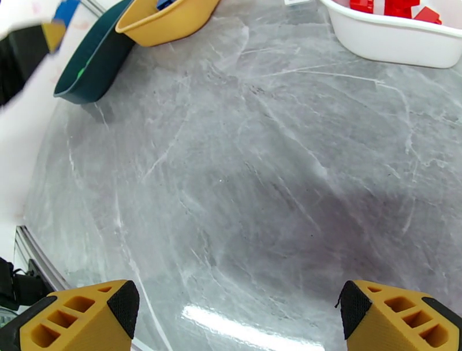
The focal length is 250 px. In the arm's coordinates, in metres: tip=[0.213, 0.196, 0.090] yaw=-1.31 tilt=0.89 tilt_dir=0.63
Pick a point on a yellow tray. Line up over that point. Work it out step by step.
Yellow tray: at (151, 27)
Where the gripper would land: (287, 279)
Error right in the picture ≈ -0.140 m
Error up in the picture ≈ 0.297 m
Picture right, in the arm's axes = (cos(yaw), sin(yaw)) = (cos(-1.31), sin(-1.31)) = (0.258, -0.966)
Picture up, in the arm's axes = (-sin(yaw), cos(yaw)) = (0.966, 0.258)
Move = error right * picture right + error up * picture up = -0.140 * (0.258, -0.966) + 0.297 * (0.966, 0.258) = (0.251, 0.212) m
Target = tip + move = (0.213, 0.196) + (0.251, 0.212) = (0.464, 0.408) m
Length of the move = sqrt(0.251^2 + 0.212^2) = 0.329 m
Lined up before the move (within 0.02 m)? 0.329 >= 0.02, so no
